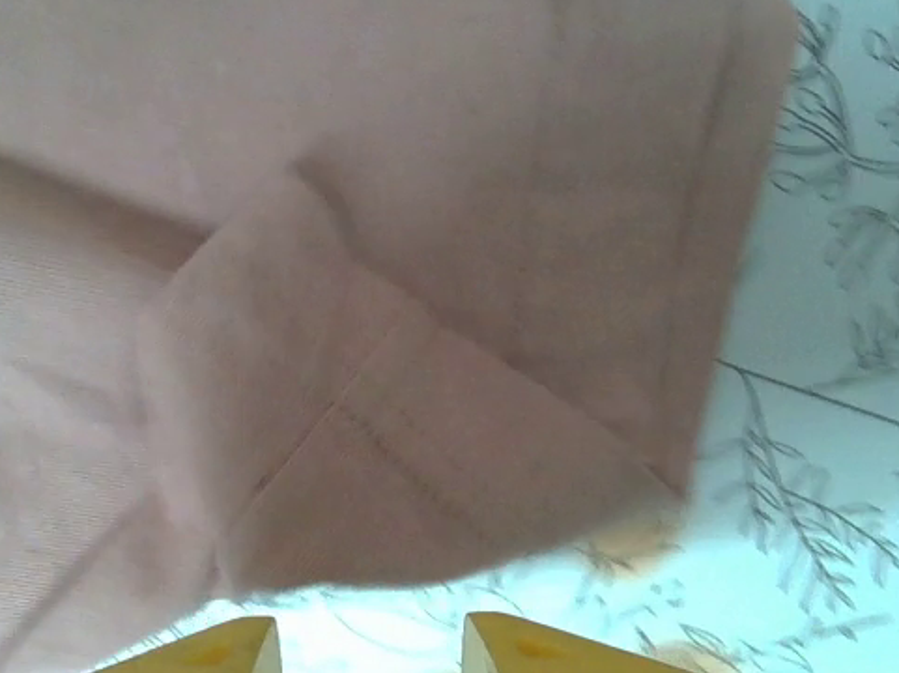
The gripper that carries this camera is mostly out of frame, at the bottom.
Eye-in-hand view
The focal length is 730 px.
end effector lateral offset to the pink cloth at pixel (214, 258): 2.7 cm to the left.
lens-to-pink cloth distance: 12.9 cm.
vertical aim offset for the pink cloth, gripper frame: 3.5 cm up.
